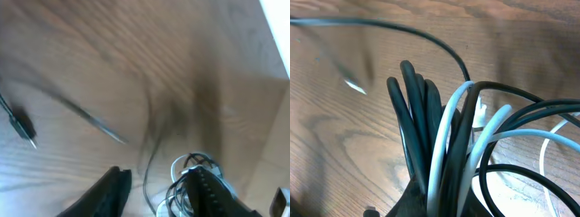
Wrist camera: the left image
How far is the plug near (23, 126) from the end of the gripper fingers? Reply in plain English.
Measured at the fingertips, my distance to the plug near (23, 126) is 20.2 cm.
